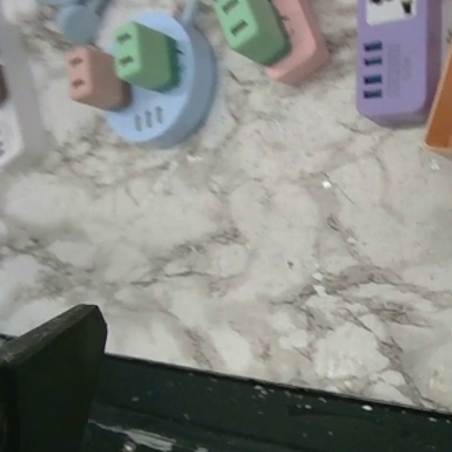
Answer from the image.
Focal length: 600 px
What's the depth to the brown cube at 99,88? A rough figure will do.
About 47 cm.

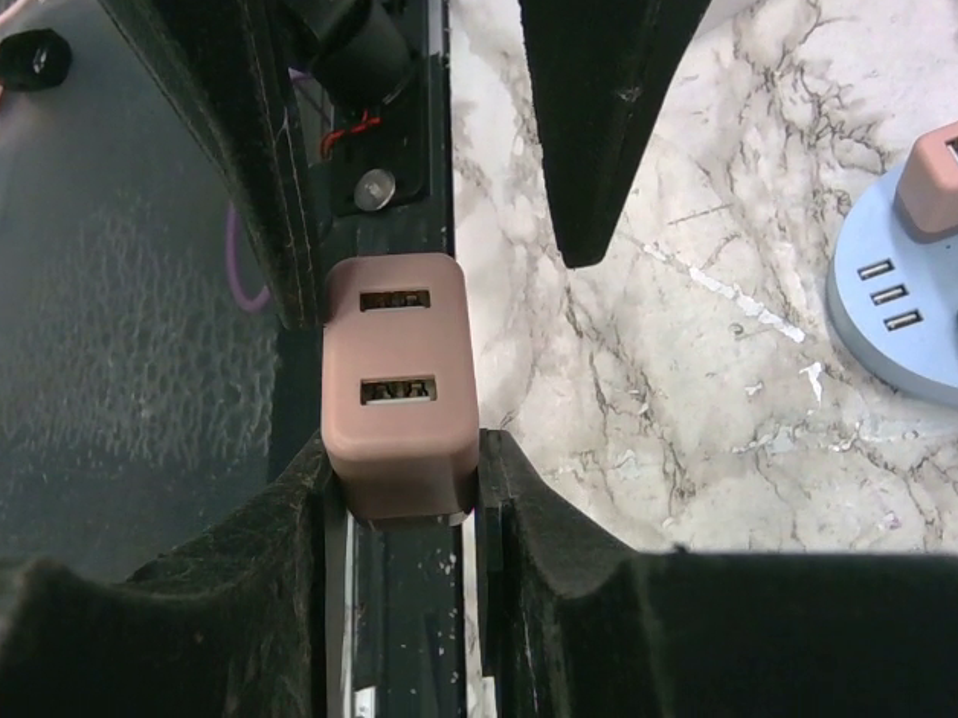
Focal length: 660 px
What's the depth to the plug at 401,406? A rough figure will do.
About 11 cm.

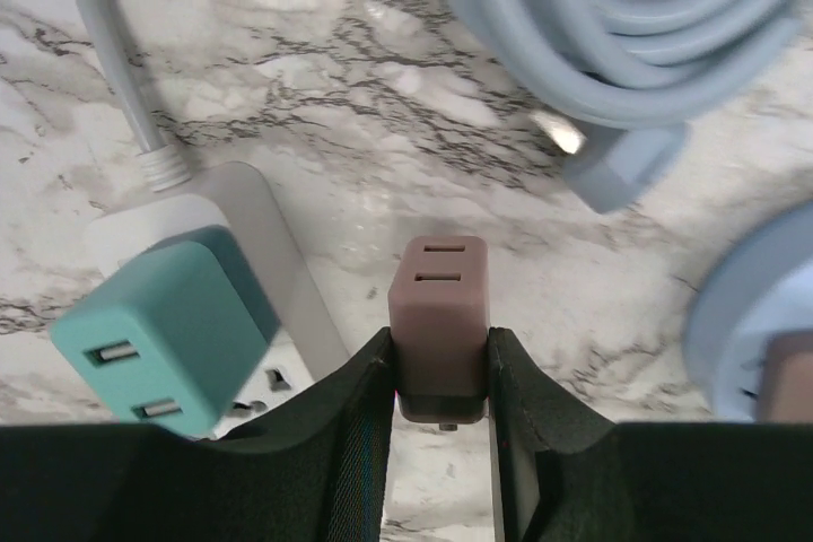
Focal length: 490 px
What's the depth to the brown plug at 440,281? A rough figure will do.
About 13 cm.

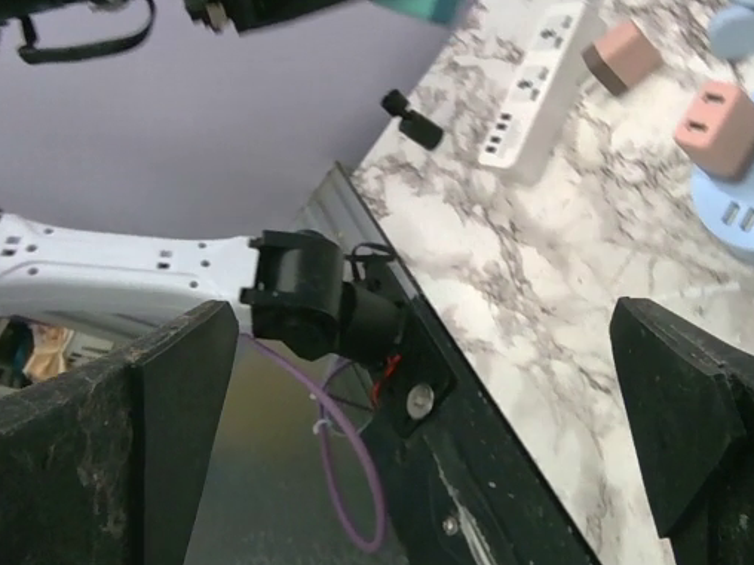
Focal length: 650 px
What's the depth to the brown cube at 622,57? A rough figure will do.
About 48 cm.

